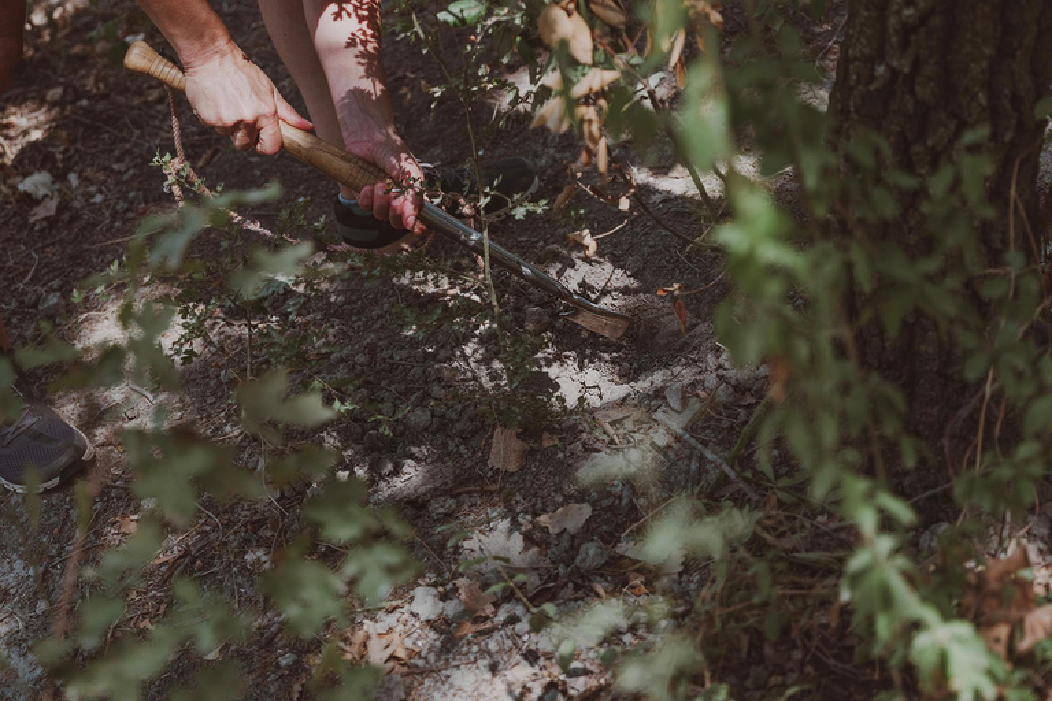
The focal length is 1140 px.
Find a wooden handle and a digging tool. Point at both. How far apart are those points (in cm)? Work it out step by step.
Wooden handle: at (289, 134), depth ≈ 103.0 cm
Digging tool: at (429, 214), depth ≈ 100.5 cm
Difference across the image ≈ 14.9 cm
Depth difference = 103.0 − 100.5 = 2.5 cm
Total distance = √(difference across the image² + depth difference²) = √(14.9² + 2.5²) = 15.1 cm
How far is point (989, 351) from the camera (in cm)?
70.0
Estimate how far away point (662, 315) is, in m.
1.05
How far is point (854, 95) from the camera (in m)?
0.74
